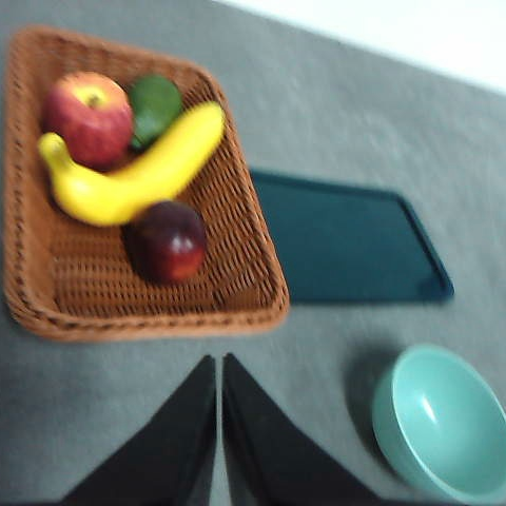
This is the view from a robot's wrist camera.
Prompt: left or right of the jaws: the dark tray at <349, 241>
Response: Right

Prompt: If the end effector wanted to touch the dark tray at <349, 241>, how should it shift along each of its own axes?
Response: Right: 141 mm, down: 101 mm, forward: 391 mm

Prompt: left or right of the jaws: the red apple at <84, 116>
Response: Left

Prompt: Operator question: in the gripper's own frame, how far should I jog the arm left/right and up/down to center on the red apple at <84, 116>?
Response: Left: 101 mm, up: 42 mm

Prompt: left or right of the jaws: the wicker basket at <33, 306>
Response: Left

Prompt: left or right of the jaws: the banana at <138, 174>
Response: Left

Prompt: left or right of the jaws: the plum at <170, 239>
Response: Left

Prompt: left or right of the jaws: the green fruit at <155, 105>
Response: Left

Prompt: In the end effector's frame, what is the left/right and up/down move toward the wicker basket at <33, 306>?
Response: Left: 107 mm, down: 52 mm

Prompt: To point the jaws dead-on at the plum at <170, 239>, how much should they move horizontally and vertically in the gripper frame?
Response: Left: 36 mm, down: 39 mm

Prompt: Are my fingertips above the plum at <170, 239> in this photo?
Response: No

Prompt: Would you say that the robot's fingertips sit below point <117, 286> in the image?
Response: Yes

